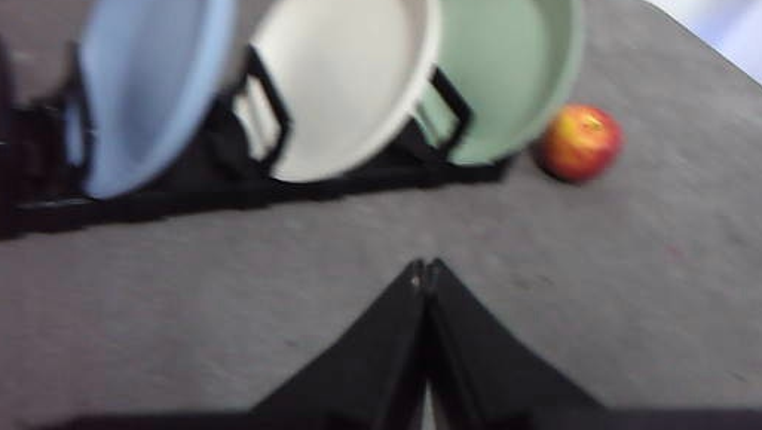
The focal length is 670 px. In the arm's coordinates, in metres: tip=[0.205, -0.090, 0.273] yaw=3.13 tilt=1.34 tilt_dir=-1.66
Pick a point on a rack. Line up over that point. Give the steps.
Rack: at (28, 189)
Where the gripper would land: below the picture
Error right in the picture ≈ -0.191 m
Error up in the picture ≈ 0.247 m
Picture right, in the arm's axes = (cos(yaw), sin(yaw)) = (cos(3.13), sin(3.13)) = (-1.000, 0.012)
Picture up, in the arm's axes = (-sin(yaw), cos(yaw)) = (-0.012, -1.000)
Move = error right × picture right + error up × picture up = -0.191 × (-1.000, 0.012) + 0.247 × (-0.012, -1.000) = (0.188, -0.249) m
Goal = tip + move = (0.205, -0.090) + (0.188, -0.249) = (0.393, -0.339) m
Distance to move = √(0.188² + (-0.249)²) = 0.312 m
Lined up before moving (within 0.02 m)? 0.312 ≥ 0.02, so no
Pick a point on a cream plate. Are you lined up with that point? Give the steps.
Cream plate: at (345, 60)
Where the gripper would land: below the picture
Error right in the picture ≈ -0.016 m
Error up in the picture ≈ 0.390 m
Picture right, in the arm's axes = (cos(yaw), sin(yaw)) = (cos(3.13), sin(3.13)) = (-1.000, 0.012)
Picture up, in the arm's axes = (-sin(yaw), cos(yaw)) = (-0.012, -1.000)
Move = error right × picture right + error up × picture up = -0.016 × (-1.000, 0.012) + 0.390 × (-0.012, -1.000) = (0.011, -0.390) m
Goal = tip + move = (0.205, -0.090) + (0.011, -0.390) = (0.216, -0.480) m
Distance to move = √(0.011² + (-0.390)²) = 0.390 m
Lined up (within 0.02 m)? 0.390 ≥ 0.02, so no
